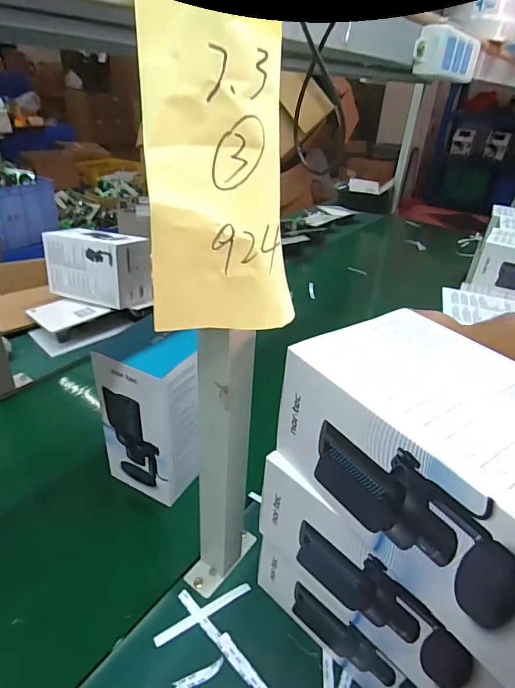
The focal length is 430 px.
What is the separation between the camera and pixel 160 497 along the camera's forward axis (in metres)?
0.619

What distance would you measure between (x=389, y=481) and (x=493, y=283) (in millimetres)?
952

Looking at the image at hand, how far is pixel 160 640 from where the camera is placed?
0.464 meters

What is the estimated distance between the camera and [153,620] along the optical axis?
0.481m

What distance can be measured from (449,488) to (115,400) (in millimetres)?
440

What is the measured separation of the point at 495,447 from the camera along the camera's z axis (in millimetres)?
255

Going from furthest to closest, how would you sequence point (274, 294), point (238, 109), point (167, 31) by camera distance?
point (274, 294) > point (238, 109) > point (167, 31)

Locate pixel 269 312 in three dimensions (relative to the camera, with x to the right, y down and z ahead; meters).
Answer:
(0.009, -0.023, 0.313)

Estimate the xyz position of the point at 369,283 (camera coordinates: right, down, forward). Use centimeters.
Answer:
(62.3, -33.5, 237.9)

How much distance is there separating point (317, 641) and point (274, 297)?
1.335 feet

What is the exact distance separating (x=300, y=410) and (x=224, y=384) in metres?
0.071

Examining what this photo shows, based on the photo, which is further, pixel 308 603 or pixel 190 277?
pixel 308 603

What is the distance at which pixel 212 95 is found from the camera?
24.1 centimetres

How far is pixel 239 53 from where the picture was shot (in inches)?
9.36

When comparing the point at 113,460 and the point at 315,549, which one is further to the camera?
the point at 113,460

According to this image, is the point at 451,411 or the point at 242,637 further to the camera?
the point at 242,637

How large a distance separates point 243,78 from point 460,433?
0.810 feet

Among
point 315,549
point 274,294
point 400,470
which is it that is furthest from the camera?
point 315,549

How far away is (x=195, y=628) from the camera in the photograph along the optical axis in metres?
0.477

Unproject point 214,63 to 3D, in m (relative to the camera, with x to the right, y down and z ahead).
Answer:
(-0.024, -0.153, 0.234)

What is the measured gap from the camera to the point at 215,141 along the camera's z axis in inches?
9.97

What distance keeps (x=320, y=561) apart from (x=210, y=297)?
0.263m

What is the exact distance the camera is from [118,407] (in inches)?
22.61
